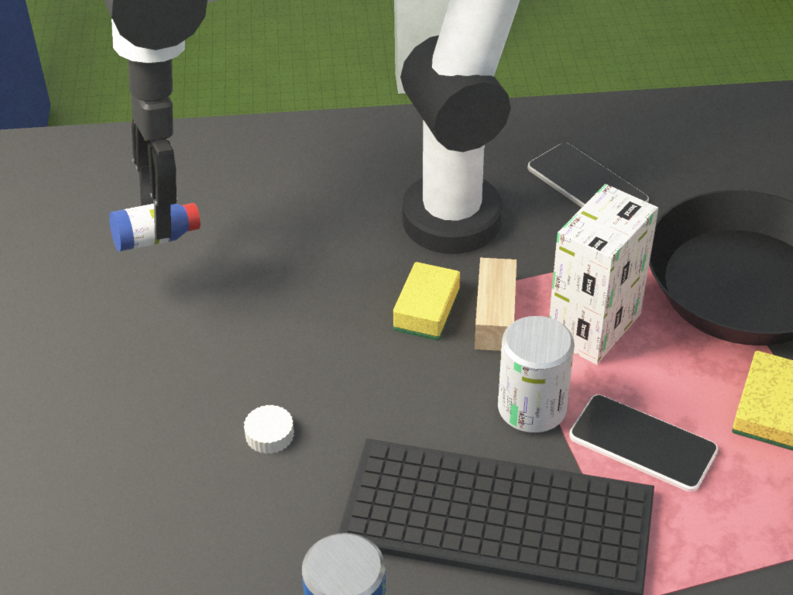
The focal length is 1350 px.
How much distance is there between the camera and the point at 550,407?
140.2 centimetres

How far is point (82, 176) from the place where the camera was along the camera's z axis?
5.716 ft

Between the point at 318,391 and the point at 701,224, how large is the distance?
20.48 inches

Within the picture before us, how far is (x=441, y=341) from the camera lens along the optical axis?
1530 mm

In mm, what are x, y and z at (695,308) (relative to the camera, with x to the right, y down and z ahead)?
(345, 13, 1553)

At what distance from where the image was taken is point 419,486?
53.67 inches

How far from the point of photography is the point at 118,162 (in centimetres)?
176.1

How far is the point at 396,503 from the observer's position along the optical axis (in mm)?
1348

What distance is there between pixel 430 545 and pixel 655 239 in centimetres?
49.5

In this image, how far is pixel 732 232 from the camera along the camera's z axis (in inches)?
64.70

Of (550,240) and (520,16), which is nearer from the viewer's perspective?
(550,240)

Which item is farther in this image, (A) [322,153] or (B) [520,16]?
(B) [520,16]

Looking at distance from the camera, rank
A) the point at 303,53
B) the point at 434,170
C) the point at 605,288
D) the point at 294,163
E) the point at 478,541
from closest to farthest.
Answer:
the point at 478,541, the point at 605,288, the point at 434,170, the point at 294,163, the point at 303,53

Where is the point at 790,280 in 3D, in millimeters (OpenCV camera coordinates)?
(464, -21, 1584)

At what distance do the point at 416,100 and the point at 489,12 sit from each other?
144mm

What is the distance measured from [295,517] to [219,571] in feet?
0.31

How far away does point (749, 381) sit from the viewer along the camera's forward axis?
1441 millimetres
